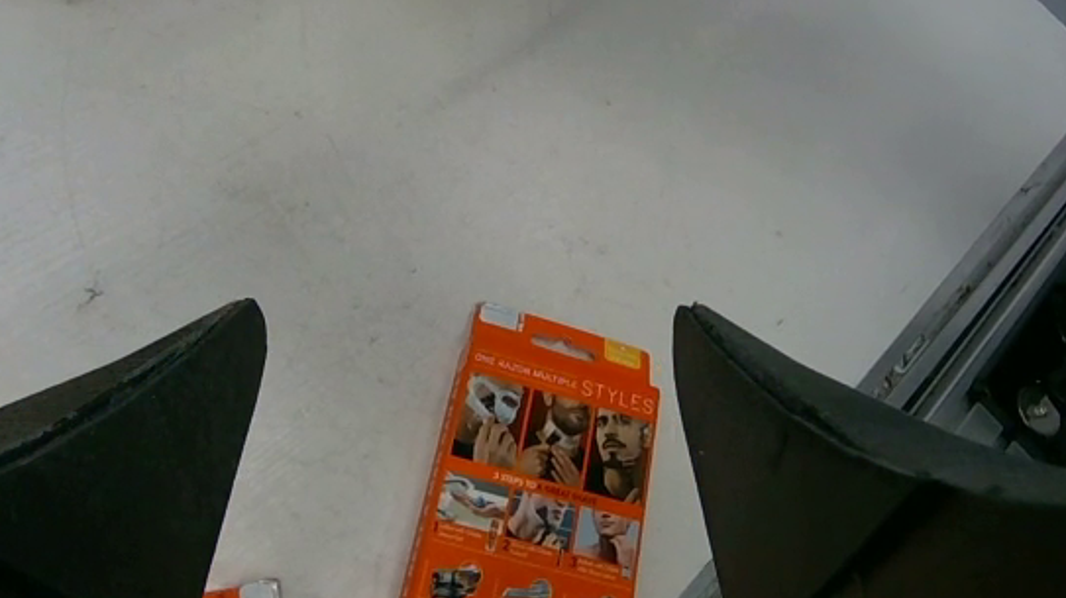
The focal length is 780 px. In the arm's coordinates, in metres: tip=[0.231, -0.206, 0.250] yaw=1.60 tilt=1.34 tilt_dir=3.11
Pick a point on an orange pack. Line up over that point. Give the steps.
Orange pack: at (521, 581)
Going straight down, the gripper lands at: (359, 479)
Gap right in the picture ≈ 0.071 m
Gap up in the picture ≈ -0.042 m
Picture right, in the arm's axes = (cos(yaw), sin(yaw)) = (cos(1.60), sin(1.60)) = (-0.029, 1.000)
Picture up, in the arm's axes = (-sin(yaw), cos(yaw)) = (-1.000, -0.029)
Move = gap right × picture right + gap up × picture up = 0.071 × (-0.029, 1.000) + (-0.042) × (-1.000, -0.029) = (0.040, 0.072) m
Goal = tip + move = (0.231, -0.206) + (0.040, 0.072) = (0.271, -0.134) m
Length of the move = √(0.040² + 0.072²) = 0.082 m
Lined up to begin with (within 0.02 m)? 0.082 ≥ 0.02, so no
